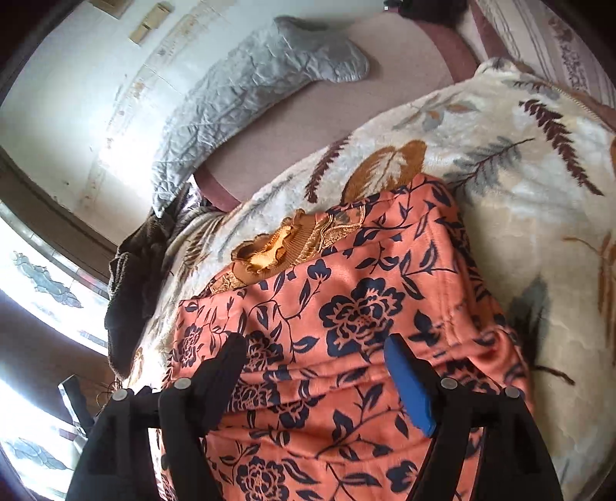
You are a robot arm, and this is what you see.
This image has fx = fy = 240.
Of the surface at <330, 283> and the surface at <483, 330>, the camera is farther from the surface at <330, 283>.
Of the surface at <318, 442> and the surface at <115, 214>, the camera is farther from the surface at <115, 214>.
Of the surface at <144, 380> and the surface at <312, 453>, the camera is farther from the surface at <144, 380>.
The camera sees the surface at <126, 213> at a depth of 94.9 centimeters.
